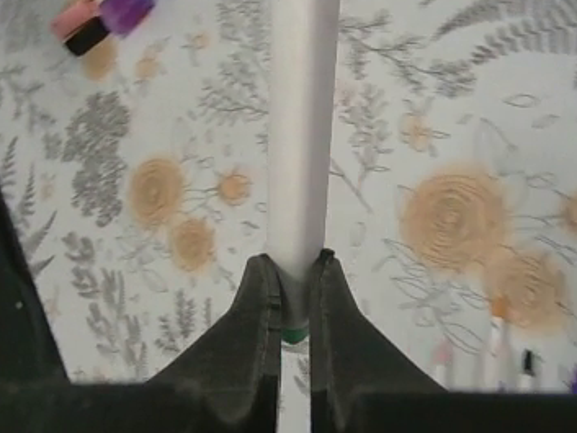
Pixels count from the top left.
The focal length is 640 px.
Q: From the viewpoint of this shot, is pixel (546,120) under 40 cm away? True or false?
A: true
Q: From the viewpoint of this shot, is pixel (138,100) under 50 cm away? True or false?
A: true
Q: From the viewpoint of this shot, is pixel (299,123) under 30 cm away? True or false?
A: true
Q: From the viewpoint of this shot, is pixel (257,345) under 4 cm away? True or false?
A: false
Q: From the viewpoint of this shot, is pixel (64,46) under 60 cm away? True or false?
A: true
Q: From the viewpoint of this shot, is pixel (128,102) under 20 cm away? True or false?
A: false
